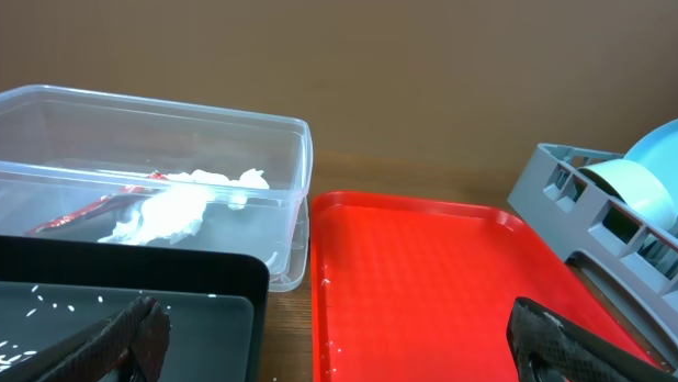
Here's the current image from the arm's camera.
Q1. distance from camera to pixel (335, 22)?
A1. around 20.7 in

Q2. What's the distance from my viewpoint to pixel (481, 137)?
A2. around 25.4 in

Q3. Please report the distance between the lens and pixel (260, 322).
A3. around 10.4 in

Q4. distance from camera to pixel (386, 210)?
A4. around 19.0 in

Q5. At what distance from the camera does pixel (507, 255) appear?
A5. around 17.2 in

Q6. Depth estimate for pixel (566, 153), please.
A6. around 21.4 in

Q7. how far away is pixel (386, 210) from pixel (566, 153)
A7. around 12.0 in

Q8. distance from pixel (260, 322) to pixel (481, 137)?
A8. around 20.9 in

